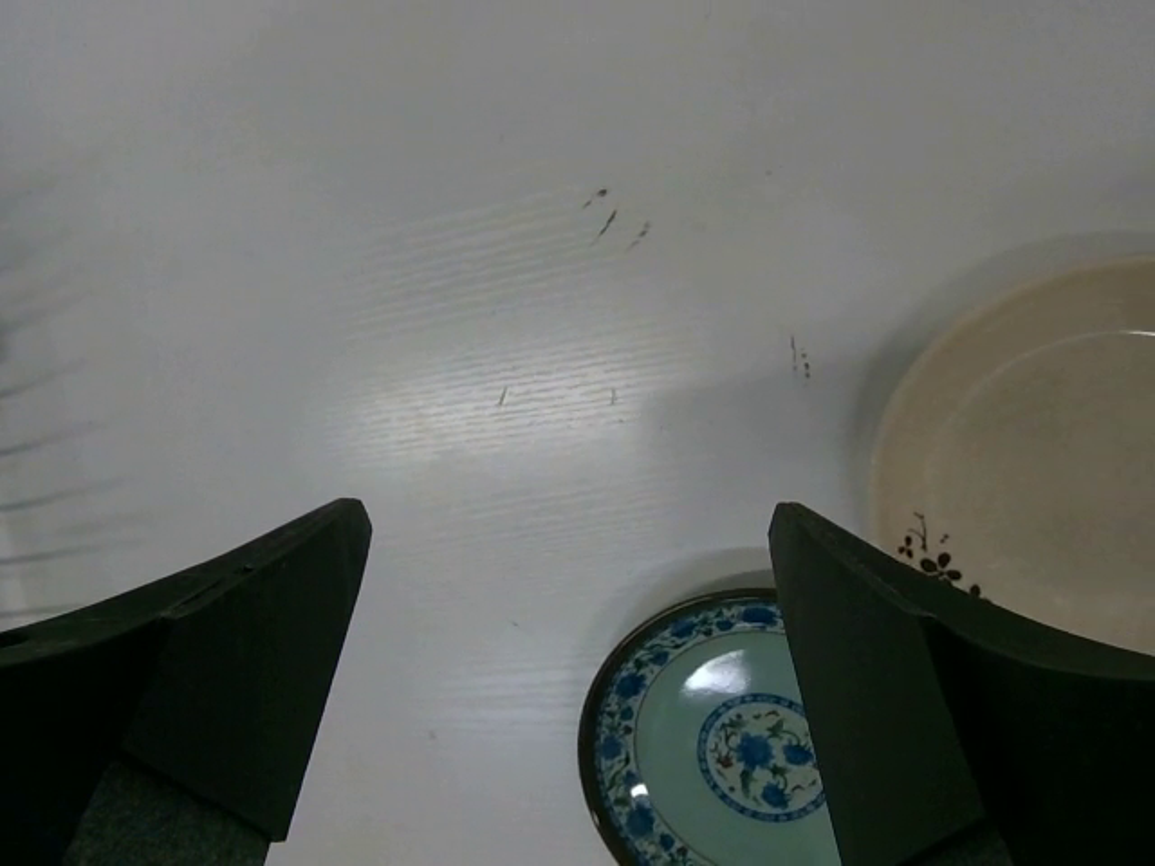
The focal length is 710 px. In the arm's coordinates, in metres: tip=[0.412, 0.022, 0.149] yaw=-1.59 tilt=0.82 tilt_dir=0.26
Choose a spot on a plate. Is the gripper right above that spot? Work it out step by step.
Plate: at (695, 749)
Spot straight below the gripper: (676, 448)
Offset right in the image ≈ 0.010 m
Offset up in the image ≈ -0.121 m
Image right, in the arm's axes = (cos(yaw), sin(yaw)) = (cos(-1.59), sin(-1.59)) = (-0.019, -1.000)
Image up, in the arm's axes = (-sin(yaw), cos(yaw)) = (1.000, -0.019)
Move = offset right × image right + offset up × image up = 0.010 × (-0.019, -1.000) + (-0.121) × (1.000, -0.019) = (-0.121, -0.008) m
Target = tip + move = (0.412, 0.022) + (-0.121, -0.008) = (0.291, 0.014) m
Length of the move = √((-0.121)² + (-0.008)²) = 0.121 m
Lined up (within 0.02 m)? 0.121 ≥ 0.02, so no
